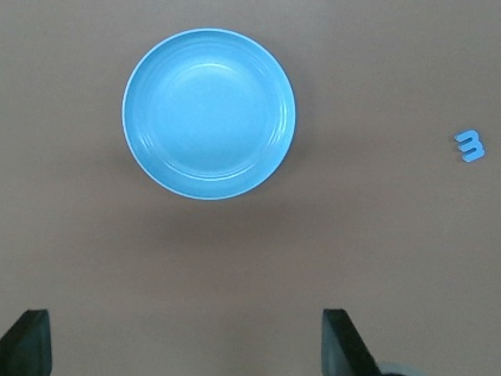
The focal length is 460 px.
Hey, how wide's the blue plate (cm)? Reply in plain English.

19.6 cm, roughly.

